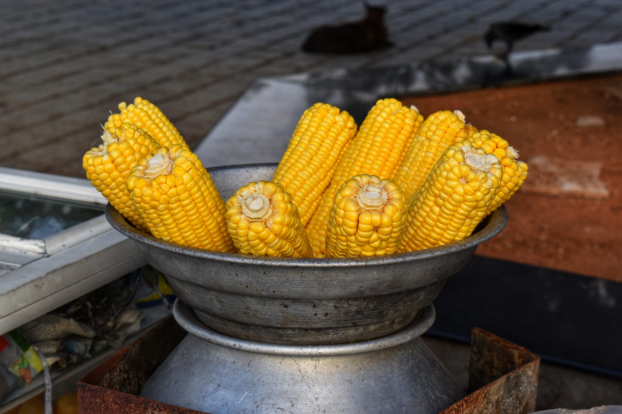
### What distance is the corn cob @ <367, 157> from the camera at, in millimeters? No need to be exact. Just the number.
880

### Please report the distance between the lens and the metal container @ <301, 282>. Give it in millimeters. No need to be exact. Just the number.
728

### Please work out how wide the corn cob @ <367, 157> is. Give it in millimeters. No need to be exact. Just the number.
50

